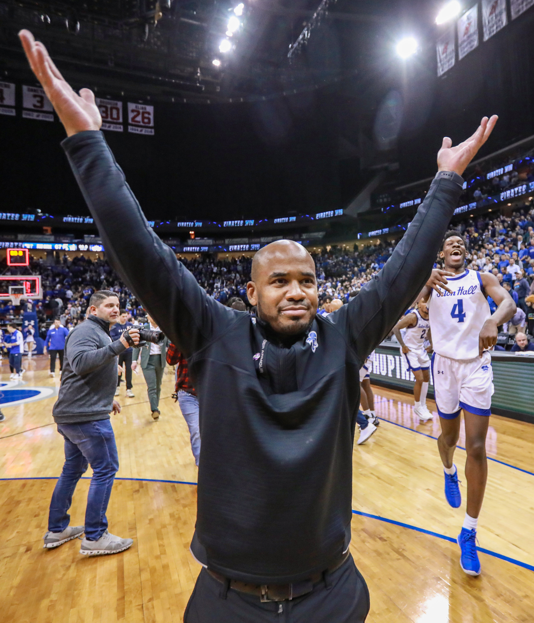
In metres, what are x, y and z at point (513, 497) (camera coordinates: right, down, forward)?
(2.30, 1.73, 3.83)

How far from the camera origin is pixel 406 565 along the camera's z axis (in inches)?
111

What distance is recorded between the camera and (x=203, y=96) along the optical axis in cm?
2630

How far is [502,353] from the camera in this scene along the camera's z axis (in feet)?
21.5

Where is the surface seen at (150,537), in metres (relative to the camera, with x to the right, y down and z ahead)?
(-0.97, 1.88, 3.42)

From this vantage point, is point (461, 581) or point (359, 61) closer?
point (461, 581)

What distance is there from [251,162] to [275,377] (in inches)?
1208

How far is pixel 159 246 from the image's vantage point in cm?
115

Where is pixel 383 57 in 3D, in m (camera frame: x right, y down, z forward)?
(6.43, -14.03, 22.62)

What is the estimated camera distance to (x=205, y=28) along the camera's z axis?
18250mm

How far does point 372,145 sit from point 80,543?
28744 millimetres

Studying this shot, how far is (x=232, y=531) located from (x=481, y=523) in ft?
10.4

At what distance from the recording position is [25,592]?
2750 mm

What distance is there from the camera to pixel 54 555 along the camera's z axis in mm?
3230

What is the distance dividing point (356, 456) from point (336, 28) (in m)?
21.6

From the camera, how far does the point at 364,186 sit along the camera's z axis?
28.9 meters

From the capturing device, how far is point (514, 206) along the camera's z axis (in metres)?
19.6

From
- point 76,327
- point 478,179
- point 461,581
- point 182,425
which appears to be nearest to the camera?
point 461,581

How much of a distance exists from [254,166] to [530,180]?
18.5 metres

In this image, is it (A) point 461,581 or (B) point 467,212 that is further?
(B) point 467,212

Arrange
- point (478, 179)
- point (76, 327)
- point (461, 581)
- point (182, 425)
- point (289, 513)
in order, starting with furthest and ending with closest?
point (478, 179) → point (182, 425) → point (76, 327) → point (461, 581) → point (289, 513)

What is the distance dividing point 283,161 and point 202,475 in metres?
30.5
